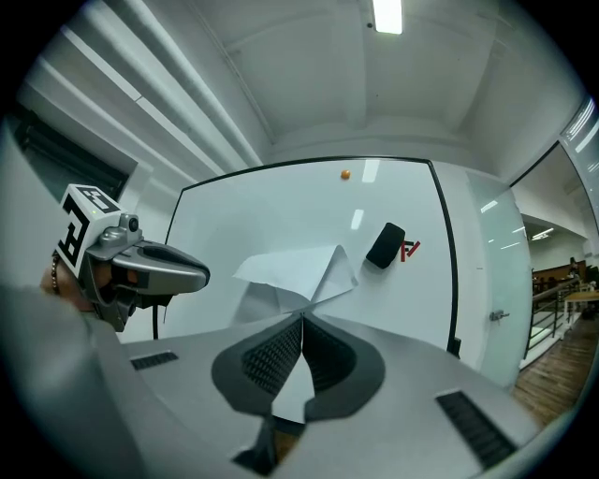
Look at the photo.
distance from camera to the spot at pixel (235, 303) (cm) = 39.7
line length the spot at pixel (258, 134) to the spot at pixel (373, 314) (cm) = 211.1
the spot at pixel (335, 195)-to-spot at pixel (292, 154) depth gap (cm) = 124.0
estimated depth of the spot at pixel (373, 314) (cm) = 30.1
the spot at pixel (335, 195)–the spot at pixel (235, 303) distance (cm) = 45.5
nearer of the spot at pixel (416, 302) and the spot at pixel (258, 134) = spot at pixel (416, 302)
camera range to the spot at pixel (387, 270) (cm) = 32.1
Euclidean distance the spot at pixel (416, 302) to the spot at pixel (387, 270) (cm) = 11.4
